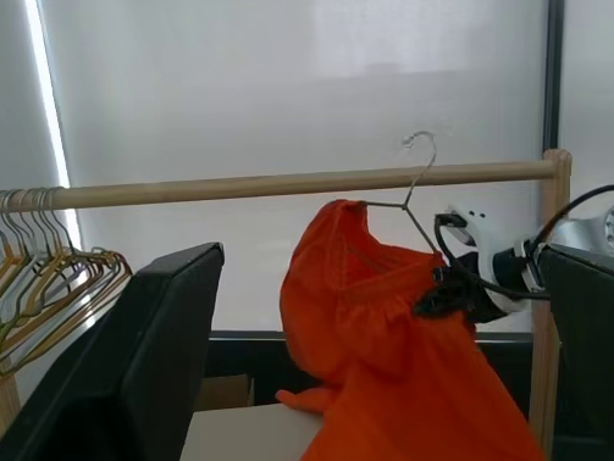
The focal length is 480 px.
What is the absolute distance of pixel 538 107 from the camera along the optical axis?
3.017 feet

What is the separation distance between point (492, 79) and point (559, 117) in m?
0.146

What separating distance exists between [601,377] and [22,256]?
754mm

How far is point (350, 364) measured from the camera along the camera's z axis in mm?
651

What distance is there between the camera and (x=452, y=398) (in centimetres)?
54.1

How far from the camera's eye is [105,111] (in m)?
1.057

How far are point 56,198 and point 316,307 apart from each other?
387 millimetres

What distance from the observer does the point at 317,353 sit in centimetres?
69.2

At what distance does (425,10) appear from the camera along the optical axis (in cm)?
92.0

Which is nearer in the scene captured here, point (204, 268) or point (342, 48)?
point (204, 268)

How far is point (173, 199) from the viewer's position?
26.71 inches

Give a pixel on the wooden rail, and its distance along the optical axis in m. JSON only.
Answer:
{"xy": [250, 187], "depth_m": 0.653}

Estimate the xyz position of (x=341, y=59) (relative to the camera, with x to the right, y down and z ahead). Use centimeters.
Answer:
(6.7, -34.0, 96.1)

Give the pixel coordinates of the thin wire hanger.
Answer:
(404, 205)

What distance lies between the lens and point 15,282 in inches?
26.33

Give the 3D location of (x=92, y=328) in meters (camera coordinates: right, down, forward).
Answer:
(-0.031, 0.014, 0.071)

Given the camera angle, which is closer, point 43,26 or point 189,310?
point 189,310

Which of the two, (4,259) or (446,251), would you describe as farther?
(4,259)

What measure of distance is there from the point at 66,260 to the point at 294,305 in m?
0.327
